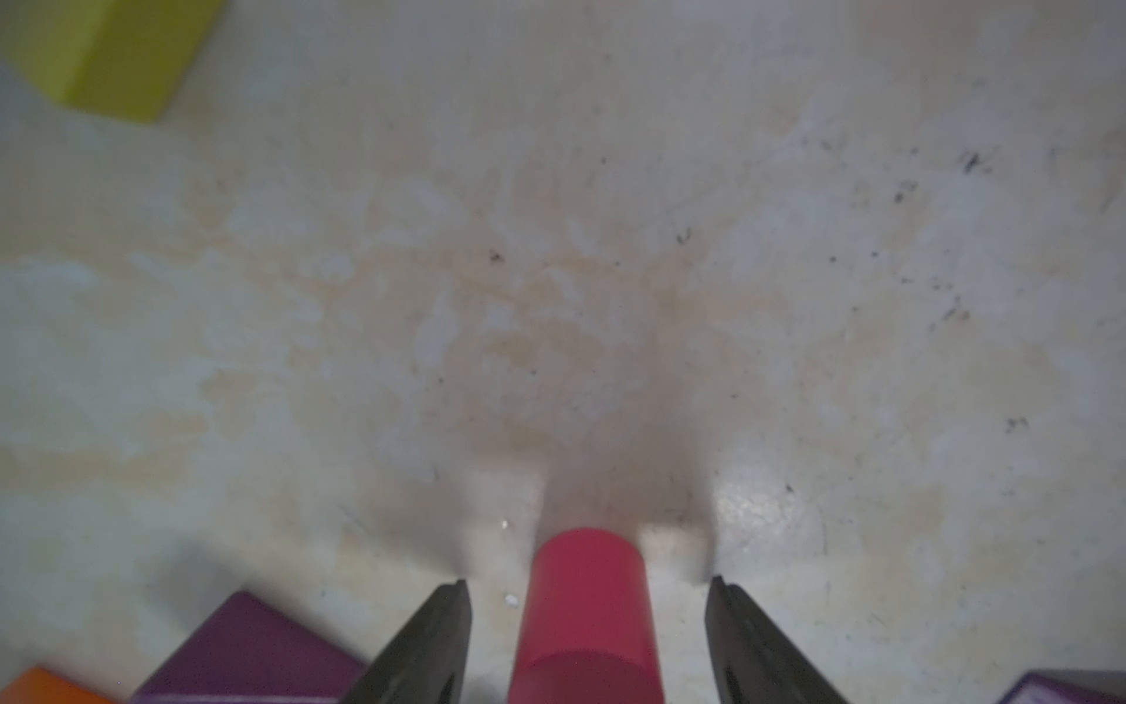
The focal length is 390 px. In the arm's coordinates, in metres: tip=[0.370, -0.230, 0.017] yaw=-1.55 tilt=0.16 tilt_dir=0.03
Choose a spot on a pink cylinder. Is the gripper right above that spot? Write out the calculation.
Pink cylinder: pixel (588, 615)
Where the gripper would land: (577, 582)
Error right in the picture ≈ 0.002 m
Error up in the picture ≈ 0.018 m (measured parallel to the ground, though from here the point appears below the landing spot)
Picture right, in the arm's axes = (cos(yaw), sin(yaw)) = (cos(-1.55), sin(-1.55)) = (0.021, -1.000)
Picture up, in the arm's axes = (-sin(yaw), cos(yaw)) = (1.000, 0.021)
Move = error right · picture right + error up · picture up = 0.002 · (0.021, -1.000) + 0.018 · (1.000, 0.021) = (0.018, -0.002) m
New position = tip + move = (0.370, -0.230) + (0.018, -0.002) = (0.388, -0.232) m
Length of the move = √(0.018² + (-0.002)²) = 0.018 m
Lined up (within 0.02 m)? 0.018 < 0.02, so yes
